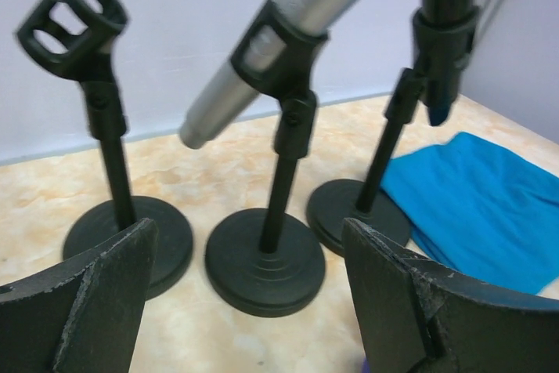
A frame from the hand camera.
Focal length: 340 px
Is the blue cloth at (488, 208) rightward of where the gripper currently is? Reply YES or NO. YES
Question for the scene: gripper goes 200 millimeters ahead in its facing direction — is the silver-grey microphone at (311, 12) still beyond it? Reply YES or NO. NO
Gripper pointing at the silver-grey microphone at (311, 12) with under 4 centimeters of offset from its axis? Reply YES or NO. NO
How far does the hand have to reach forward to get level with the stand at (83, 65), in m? 0.086 meters
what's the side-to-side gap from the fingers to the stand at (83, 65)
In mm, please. left by 90 millimeters
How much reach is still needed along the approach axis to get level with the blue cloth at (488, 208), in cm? 15.0 centimeters
